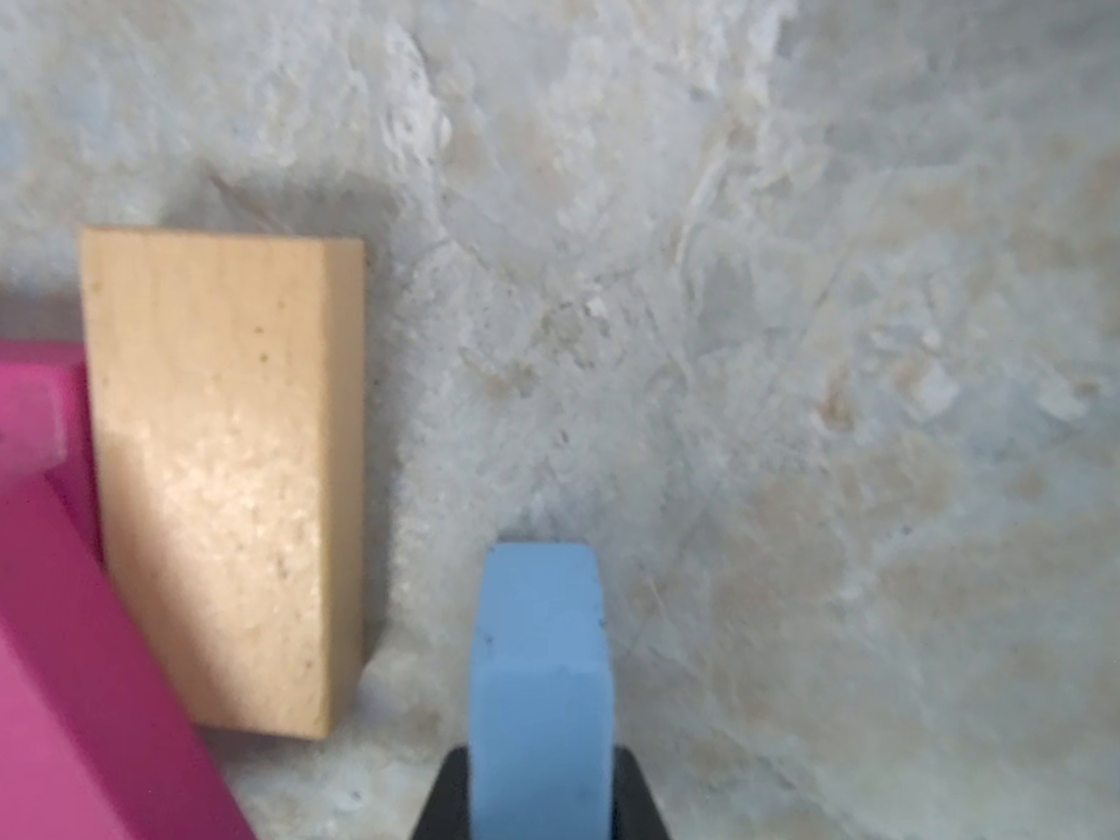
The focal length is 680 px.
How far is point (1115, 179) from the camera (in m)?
0.085
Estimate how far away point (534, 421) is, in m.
0.095
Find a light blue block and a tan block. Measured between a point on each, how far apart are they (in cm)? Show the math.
Light blue block: at (540, 665), depth ≈ 7.0 cm
Tan block: at (227, 322), depth ≈ 8.1 cm
Difference across the image ≈ 5.0 cm
Depth difference = 8.1 - 7.0 = 1.1 cm
Distance = √(difference across the image² + depth difference²) = √(5.0² + 1.1²) = 5.1 cm
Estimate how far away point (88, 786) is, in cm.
7.6
